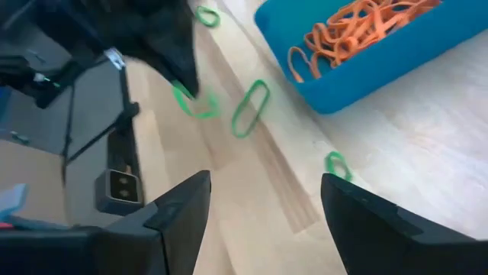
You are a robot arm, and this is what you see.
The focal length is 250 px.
> how far do I still have to push forward to be even with the blue basket at pixel column 285, row 17
20.5 centimeters.
> tell me up or down in the wrist image to point at the blue basket at pixel column 285, row 17
Up.
> Determine the left-right offset of the blue basket at pixel column 285, row 17 from the fingertips.
Right 3.3 centimeters.
